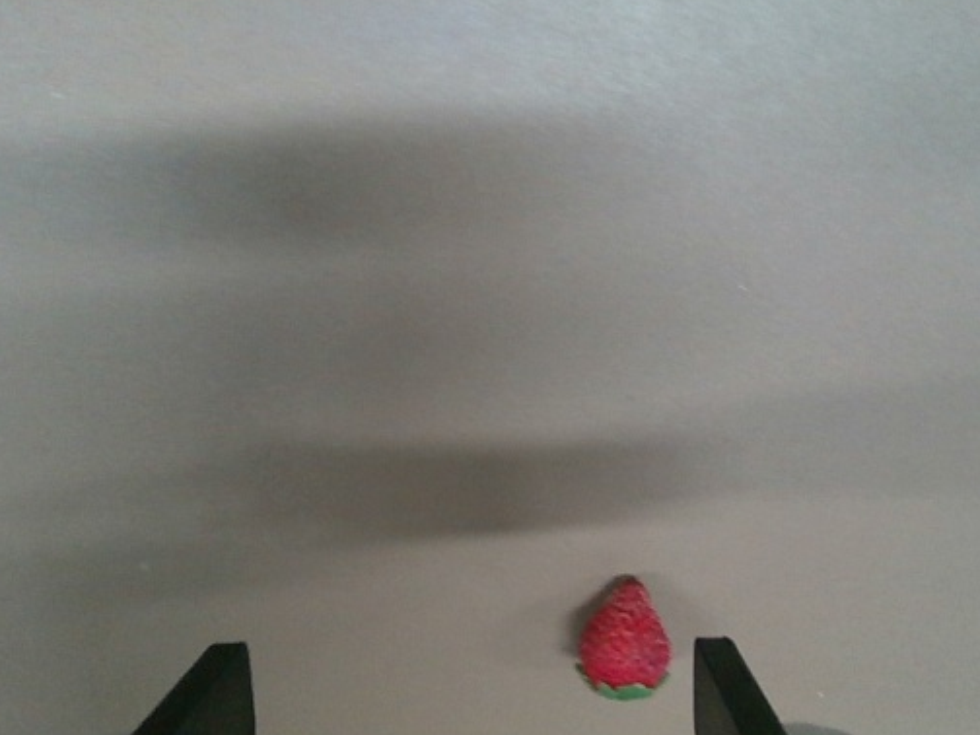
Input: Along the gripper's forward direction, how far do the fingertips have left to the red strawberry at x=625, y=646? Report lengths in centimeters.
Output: Still 7.4 cm.
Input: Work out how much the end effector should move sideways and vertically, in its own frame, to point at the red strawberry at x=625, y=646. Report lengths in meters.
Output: It's 0.044 m right and 0.034 m down.
